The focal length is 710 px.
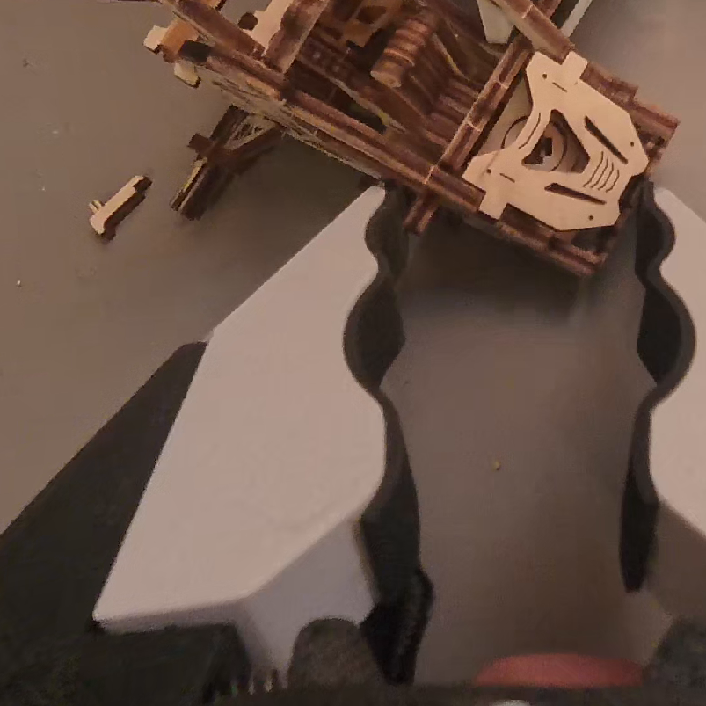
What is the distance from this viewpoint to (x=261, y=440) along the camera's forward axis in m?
0.084

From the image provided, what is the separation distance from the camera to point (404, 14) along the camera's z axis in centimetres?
13.1

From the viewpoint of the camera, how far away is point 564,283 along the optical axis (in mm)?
146

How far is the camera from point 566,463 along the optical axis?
0.142 metres

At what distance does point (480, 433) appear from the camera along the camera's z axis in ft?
0.489

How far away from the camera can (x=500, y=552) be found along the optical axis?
14.5 centimetres

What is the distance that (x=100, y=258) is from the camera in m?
0.187
